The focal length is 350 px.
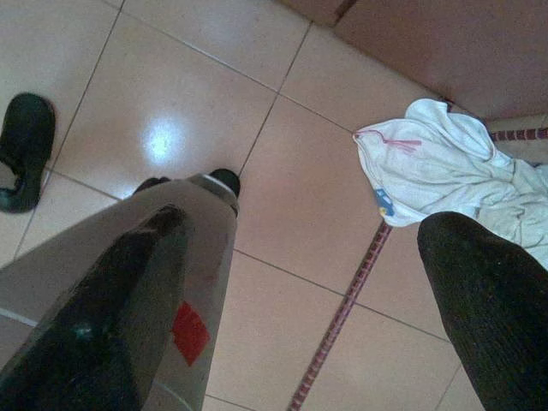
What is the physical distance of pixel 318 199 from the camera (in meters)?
0.664

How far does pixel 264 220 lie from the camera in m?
0.660

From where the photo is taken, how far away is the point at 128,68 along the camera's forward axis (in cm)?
57.9

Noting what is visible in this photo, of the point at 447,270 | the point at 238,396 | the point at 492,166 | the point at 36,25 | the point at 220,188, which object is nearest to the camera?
the point at 447,270

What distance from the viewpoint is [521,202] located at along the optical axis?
0.647 meters

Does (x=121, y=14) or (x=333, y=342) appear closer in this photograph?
(x=121, y=14)

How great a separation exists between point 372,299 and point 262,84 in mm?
477

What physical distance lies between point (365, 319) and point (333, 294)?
0.092 meters

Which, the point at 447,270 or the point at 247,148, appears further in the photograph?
the point at 247,148

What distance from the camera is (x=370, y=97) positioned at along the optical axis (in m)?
0.640

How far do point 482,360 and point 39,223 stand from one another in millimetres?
701

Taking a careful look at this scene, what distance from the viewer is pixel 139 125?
0.599 metres

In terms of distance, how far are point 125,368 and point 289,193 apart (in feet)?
1.957

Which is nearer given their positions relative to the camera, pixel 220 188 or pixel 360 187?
pixel 220 188

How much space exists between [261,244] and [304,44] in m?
0.373

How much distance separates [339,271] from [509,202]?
343 millimetres

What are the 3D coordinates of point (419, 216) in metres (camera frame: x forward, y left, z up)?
(0.671, -0.284, -0.028)

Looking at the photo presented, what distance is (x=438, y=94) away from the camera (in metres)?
0.646

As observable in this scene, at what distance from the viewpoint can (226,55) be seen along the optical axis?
59.6cm

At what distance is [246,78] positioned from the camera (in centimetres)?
60.4

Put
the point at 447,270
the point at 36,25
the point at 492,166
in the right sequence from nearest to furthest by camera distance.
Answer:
the point at 447,270
the point at 36,25
the point at 492,166

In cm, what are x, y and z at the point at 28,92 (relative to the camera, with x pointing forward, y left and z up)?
(56.7, 39.8, 17.9)

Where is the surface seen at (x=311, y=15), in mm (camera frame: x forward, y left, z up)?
(581, -65, 312)
